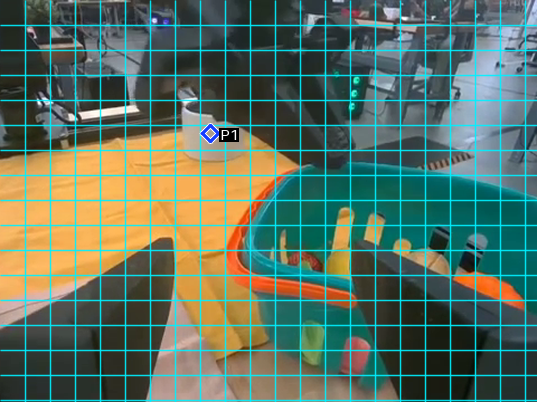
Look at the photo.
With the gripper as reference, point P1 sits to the left.
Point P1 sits 0.533 m from the camera.
